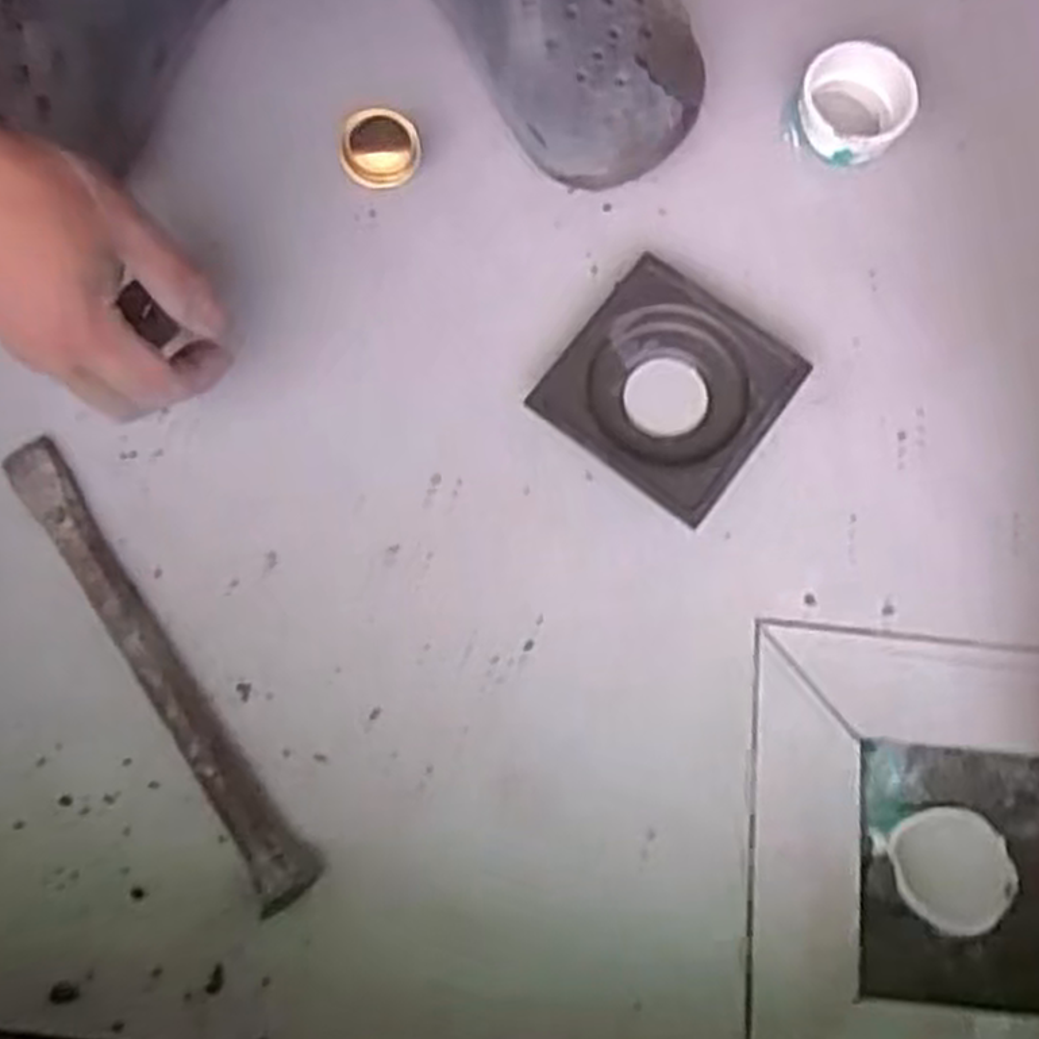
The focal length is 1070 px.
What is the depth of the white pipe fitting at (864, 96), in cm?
55.6
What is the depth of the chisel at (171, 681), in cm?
47.9
